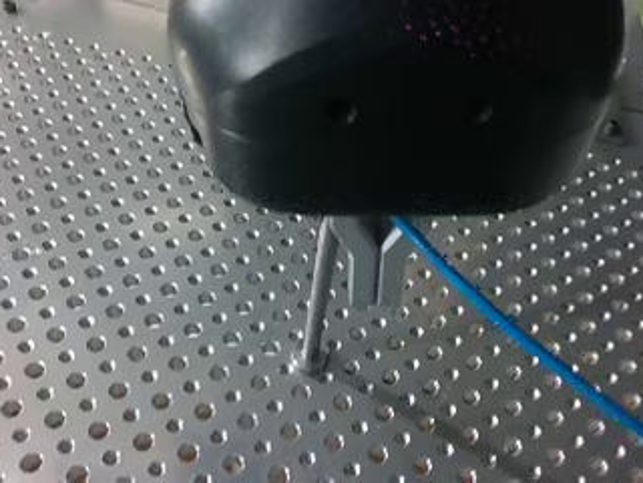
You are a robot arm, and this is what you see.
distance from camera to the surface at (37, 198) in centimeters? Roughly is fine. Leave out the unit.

35

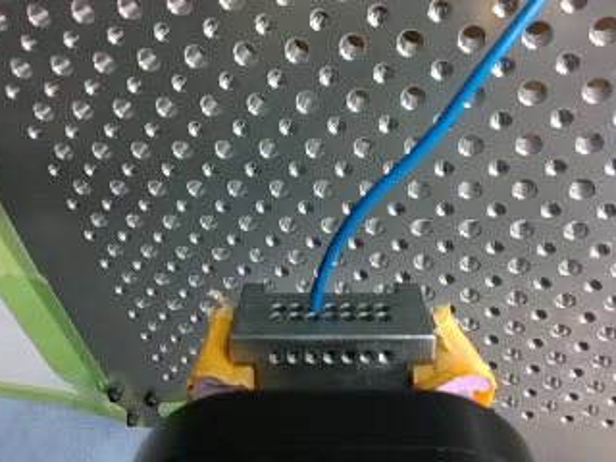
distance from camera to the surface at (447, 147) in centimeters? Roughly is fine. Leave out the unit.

22

